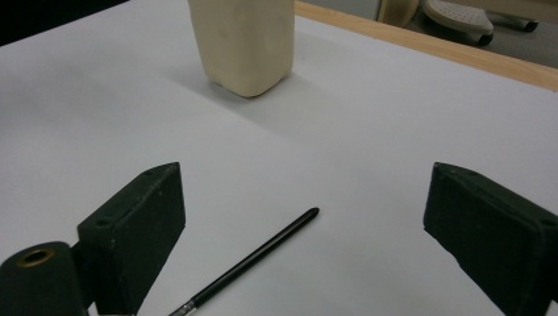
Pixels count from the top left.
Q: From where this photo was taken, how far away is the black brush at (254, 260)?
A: 18.4 cm
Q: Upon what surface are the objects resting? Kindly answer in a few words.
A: A plain white tabletop
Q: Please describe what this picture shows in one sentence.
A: Two dark gripper fingers frame a slender black stick-like item with a silvery part at its lower end, lying on a white tabletop with a cream container behind it.
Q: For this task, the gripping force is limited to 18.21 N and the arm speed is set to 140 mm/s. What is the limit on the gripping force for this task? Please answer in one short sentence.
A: The gripping force is limited to 18.21 N.
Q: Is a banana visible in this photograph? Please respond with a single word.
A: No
